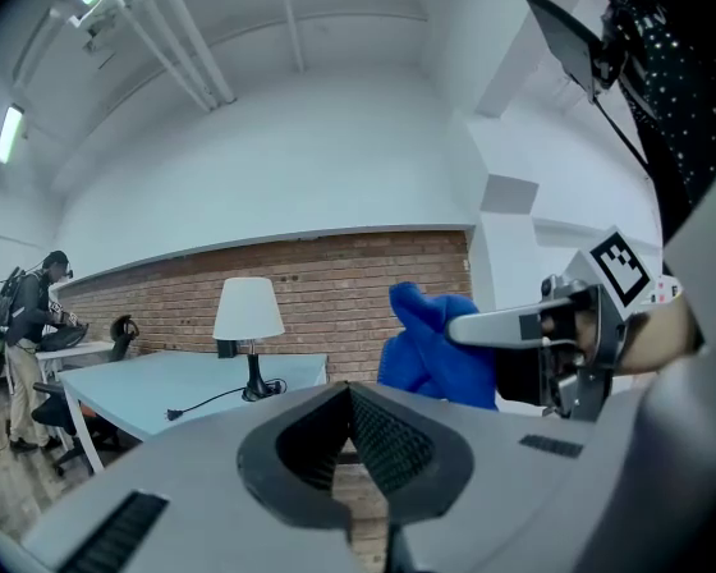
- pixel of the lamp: 248,321
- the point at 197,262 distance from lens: 42.9 inches
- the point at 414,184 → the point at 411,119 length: 22.7 inches
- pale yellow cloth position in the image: no pale yellow cloth in view
